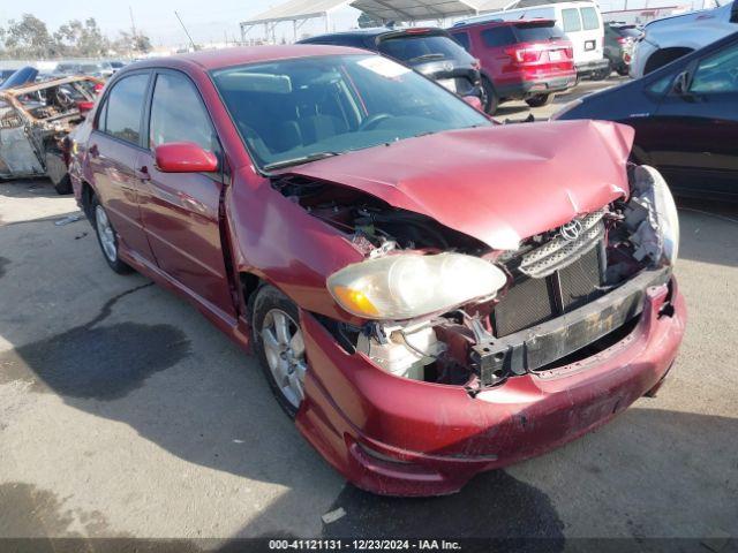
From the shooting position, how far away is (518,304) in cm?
235

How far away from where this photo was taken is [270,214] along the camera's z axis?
2586 millimetres

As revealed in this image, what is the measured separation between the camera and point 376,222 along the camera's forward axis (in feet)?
8.18

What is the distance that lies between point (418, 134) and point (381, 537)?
6.70ft

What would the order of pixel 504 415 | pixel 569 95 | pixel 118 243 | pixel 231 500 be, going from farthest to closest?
pixel 569 95 → pixel 118 243 → pixel 231 500 → pixel 504 415

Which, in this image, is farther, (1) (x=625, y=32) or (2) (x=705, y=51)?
(1) (x=625, y=32)

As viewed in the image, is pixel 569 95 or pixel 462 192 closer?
pixel 462 192

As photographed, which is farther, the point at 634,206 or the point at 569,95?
the point at 569,95

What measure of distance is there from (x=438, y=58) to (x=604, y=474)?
7593 millimetres

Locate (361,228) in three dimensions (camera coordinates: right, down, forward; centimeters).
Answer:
(-3, -19, 236)

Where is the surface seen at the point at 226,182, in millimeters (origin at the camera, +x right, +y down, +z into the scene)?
(-695, -458, 2930)

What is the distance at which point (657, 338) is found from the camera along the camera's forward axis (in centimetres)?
245

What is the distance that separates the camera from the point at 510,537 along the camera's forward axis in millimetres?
2189

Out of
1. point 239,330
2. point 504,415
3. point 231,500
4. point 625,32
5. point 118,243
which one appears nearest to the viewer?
point 504,415

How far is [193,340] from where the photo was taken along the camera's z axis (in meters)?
3.95

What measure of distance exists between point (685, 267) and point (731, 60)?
74.9 inches

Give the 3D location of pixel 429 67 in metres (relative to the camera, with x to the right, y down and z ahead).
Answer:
(0.88, -3.04, 8.71)

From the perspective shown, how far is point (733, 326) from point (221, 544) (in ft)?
9.82

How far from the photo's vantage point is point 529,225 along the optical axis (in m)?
2.17

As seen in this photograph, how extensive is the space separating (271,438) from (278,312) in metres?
0.64

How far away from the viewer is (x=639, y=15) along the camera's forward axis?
32500mm

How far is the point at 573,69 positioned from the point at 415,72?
327 inches

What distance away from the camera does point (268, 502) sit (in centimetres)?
248
